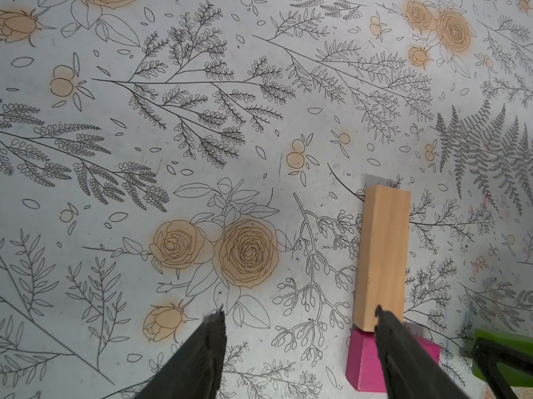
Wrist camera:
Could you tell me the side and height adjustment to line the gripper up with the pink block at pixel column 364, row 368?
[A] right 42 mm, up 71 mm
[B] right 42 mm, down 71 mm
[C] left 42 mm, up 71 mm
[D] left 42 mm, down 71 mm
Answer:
B
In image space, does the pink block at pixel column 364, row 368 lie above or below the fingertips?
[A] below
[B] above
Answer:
A
